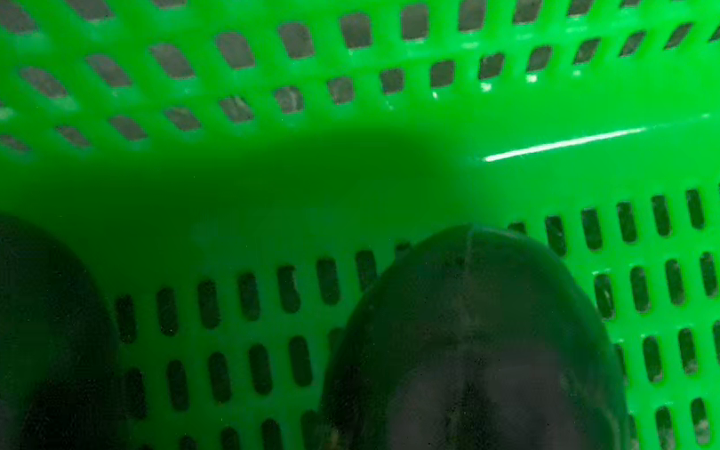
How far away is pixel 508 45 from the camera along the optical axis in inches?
3.29

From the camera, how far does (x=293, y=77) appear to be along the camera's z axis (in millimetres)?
86

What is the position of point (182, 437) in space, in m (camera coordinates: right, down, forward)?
(-0.028, 0.033, 0.104)

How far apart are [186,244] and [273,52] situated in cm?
3.8

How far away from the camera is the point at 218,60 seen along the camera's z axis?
81 mm

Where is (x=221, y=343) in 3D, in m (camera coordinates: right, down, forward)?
(-0.022, 0.019, 0.104)

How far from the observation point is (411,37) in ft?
0.275

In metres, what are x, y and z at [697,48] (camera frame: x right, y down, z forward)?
(0.053, -0.026, 0.088)

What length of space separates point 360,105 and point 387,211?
0.018 m

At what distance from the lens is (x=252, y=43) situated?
0.079m

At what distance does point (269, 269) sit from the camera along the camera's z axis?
104 millimetres

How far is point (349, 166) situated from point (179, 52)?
0.031 meters

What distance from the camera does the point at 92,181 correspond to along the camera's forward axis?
0.100 meters

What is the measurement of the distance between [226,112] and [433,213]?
0.035m

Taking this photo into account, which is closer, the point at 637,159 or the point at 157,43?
the point at 157,43

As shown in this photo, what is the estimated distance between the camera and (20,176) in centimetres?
9.7

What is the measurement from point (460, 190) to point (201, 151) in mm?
41

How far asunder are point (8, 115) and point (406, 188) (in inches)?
2.16

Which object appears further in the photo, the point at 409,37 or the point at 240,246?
the point at 240,246

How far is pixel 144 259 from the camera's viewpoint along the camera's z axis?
106mm
